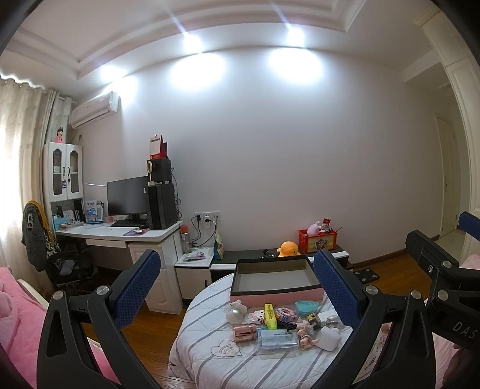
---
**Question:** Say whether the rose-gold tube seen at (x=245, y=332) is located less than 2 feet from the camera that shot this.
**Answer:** Yes

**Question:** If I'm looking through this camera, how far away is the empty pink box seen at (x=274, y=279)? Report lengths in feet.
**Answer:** Approx. 2.0 feet

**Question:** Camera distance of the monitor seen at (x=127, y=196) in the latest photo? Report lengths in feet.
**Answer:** Approx. 5.2 feet

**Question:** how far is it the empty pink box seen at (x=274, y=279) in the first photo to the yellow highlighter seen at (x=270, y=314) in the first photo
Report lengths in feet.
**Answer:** Approx. 0.7 feet

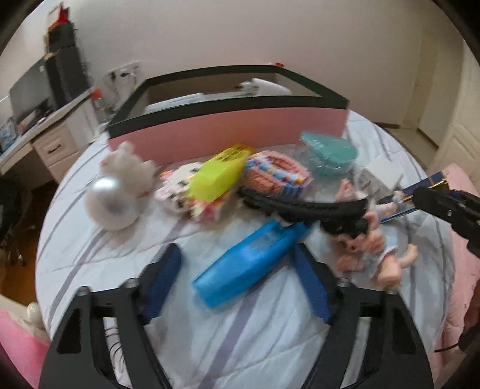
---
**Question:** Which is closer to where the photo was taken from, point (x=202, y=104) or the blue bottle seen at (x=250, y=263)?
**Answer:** The blue bottle seen at (x=250, y=263)

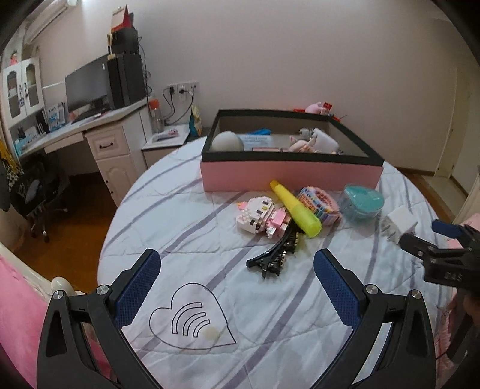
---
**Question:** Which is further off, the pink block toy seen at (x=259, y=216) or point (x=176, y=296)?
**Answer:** The pink block toy seen at (x=259, y=216)

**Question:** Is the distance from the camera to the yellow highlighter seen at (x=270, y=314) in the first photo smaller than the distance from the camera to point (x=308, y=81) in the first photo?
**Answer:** Yes

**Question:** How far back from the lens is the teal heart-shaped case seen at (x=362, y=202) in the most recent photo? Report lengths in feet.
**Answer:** Approx. 0.6 feet

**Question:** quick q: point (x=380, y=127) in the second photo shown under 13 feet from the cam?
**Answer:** Yes

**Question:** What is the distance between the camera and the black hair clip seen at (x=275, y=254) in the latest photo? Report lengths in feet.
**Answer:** Approx. 0.5 feet

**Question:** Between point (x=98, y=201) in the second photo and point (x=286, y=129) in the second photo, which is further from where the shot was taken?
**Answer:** Point (x=286, y=129) in the second photo

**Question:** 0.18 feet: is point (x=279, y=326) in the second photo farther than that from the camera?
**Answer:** Yes

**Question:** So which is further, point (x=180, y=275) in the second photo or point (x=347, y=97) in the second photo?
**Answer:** Point (x=347, y=97) in the second photo

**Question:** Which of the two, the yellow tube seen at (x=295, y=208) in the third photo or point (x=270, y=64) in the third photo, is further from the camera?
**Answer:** Point (x=270, y=64) in the third photo

